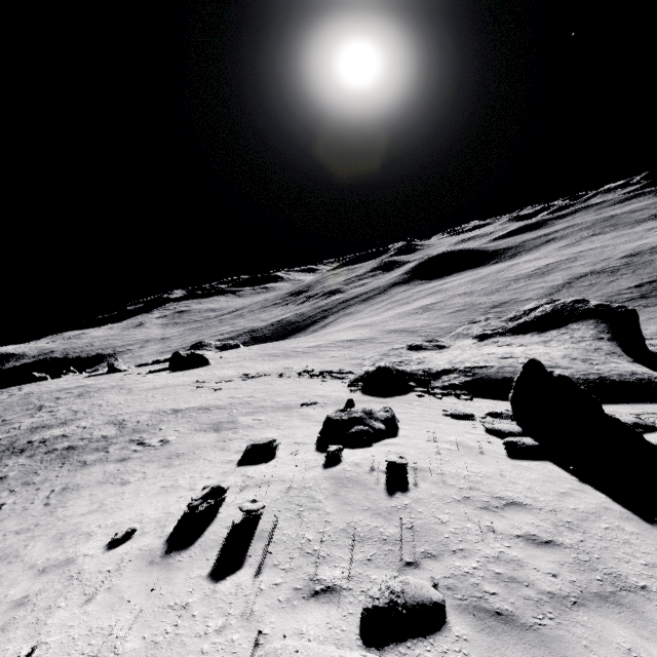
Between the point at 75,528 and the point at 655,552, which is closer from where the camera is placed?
the point at 655,552

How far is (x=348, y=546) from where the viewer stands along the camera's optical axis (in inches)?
233

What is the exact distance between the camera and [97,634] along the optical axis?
4582 millimetres

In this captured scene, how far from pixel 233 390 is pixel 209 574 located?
863 inches

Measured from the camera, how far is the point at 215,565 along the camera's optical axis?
19.5ft

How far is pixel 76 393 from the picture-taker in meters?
34.6

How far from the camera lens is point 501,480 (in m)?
7.71

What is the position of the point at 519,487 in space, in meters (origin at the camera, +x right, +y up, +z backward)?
(4.33, -3.59, -7.43)

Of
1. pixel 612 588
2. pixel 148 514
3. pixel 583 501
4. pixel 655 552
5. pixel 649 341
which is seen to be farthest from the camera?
pixel 649 341

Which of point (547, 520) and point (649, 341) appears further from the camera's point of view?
point (649, 341)

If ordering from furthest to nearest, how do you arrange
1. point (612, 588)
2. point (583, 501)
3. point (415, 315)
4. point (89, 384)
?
point (415, 315) → point (89, 384) → point (583, 501) → point (612, 588)

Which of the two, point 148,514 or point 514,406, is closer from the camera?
point 148,514

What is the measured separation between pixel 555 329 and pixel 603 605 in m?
34.2

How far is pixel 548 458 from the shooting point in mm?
9148

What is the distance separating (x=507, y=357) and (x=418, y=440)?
18.7 m

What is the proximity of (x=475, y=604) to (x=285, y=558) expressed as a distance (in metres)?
3.10

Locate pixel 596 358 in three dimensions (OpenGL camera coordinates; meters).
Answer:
(19.32, -2.18, -23.64)

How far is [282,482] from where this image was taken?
331 inches

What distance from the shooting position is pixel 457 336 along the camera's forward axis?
43.0 meters

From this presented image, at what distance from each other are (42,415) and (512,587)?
35.4 meters

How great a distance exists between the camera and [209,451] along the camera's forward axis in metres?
13.5

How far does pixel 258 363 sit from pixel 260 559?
129ft

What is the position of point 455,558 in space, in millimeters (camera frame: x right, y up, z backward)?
(2061, -3746, -5340)
